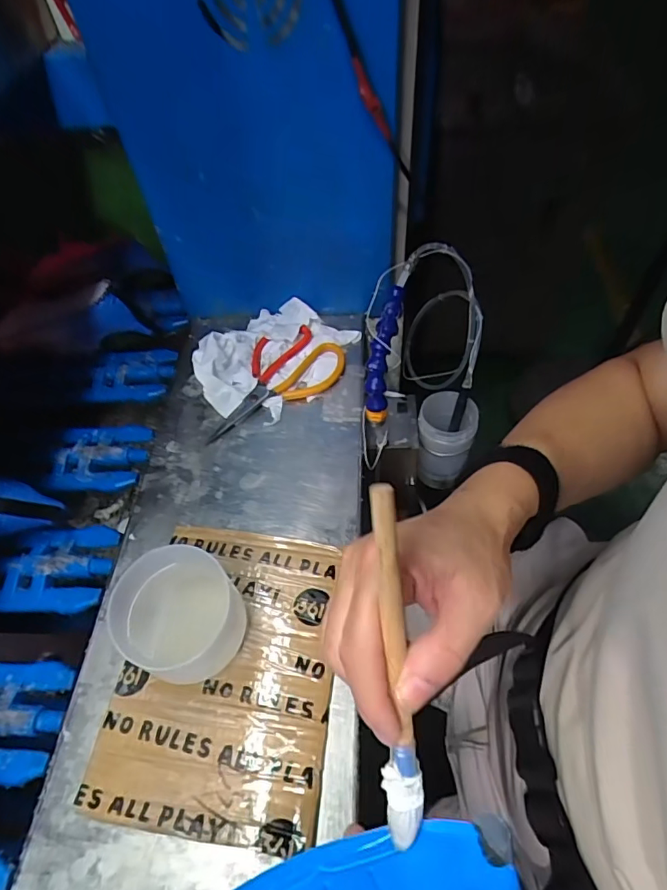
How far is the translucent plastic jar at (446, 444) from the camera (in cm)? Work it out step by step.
Opposite edges: (448, 390), (447, 488)
True size: about 12.9 cm
Size in the image = sqrt((448 - 447)^2 + (488 - 390)^2) = 98 px
Focal length: about 500 px
Depth = focal length * true size / size in the image = 500 * 12.9 / 98 = 65.8 cm
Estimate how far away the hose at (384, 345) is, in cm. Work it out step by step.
Opposite edges: (394, 286), (372, 422)
True size: about 14.8 cm
Size in the image = sqrt((394 - 372)^2 + (422 - 286)^2) = 138 px
Depth = focal length * true size / size in the image = 500 * 14.8 / 138 = 53.6 cm
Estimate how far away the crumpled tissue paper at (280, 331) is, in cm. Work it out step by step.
Opposite edges: (203, 394), (360, 333)
True size: about 20.6 cm
Size in the image = sqrt((360 - 203)^2 + (394 - 333)^2) = 168 px
Depth = focal length * true size / size in the image = 500 * 20.6 / 168 = 61.3 cm
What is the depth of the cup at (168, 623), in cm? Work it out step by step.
Opposite edges: (105, 614), (246, 614)
True size: about 11.3 cm
Size in the image = 246 - 105 = 141 px
Depth = focal length * true size / size in the image = 500 * 11.3 / 141 = 40.1 cm
